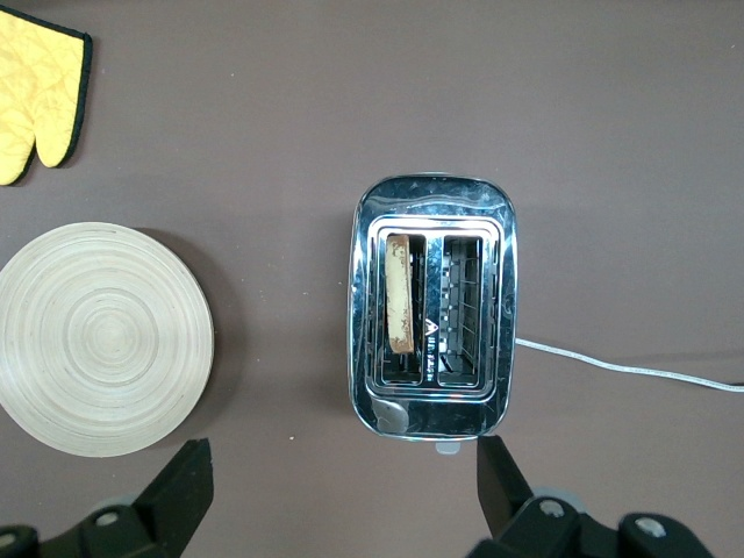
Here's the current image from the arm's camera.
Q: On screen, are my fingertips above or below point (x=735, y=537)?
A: above
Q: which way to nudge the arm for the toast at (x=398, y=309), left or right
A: right
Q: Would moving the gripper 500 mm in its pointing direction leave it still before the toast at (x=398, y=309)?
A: no
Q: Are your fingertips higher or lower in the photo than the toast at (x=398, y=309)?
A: lower
